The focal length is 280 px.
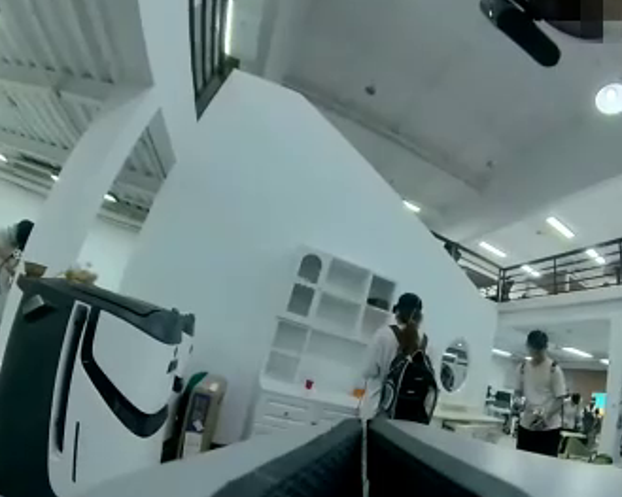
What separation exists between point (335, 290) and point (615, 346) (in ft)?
13.179

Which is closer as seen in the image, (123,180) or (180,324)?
(180,324)

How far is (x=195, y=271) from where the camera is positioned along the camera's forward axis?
232.2 centimetres

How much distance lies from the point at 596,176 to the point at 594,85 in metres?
2.263

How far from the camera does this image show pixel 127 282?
218.2cm

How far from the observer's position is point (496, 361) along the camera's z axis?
5.013m

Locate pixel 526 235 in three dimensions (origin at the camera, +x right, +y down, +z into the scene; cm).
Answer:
(581.7, -49.6, 645.6)

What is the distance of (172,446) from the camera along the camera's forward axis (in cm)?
149.8

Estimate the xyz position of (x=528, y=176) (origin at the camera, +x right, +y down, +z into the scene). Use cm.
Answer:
(492.7, -181.2, 540.5)

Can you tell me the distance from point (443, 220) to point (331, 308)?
6.644 meters

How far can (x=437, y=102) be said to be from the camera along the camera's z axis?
5036 mm

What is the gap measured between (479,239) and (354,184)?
229.81 inches

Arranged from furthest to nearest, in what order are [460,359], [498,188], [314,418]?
[498,188] → [460,359] → [314,418]

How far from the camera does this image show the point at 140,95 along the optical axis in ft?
5.476

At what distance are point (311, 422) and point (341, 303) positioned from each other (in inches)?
39.65

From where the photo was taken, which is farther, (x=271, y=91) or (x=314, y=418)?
(x=271, y=91)

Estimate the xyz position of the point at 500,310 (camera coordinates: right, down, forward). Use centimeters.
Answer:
(379.1, 121.6, 486.7)

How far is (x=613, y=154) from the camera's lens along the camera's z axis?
12.203ft

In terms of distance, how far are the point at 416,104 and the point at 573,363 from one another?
23.277 feet

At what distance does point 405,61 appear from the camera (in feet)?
14.976

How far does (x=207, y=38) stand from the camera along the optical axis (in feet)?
7.819

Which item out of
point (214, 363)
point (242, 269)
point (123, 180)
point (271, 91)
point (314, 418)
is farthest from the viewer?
point (123, 180)

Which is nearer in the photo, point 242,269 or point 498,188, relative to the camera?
point 242,269
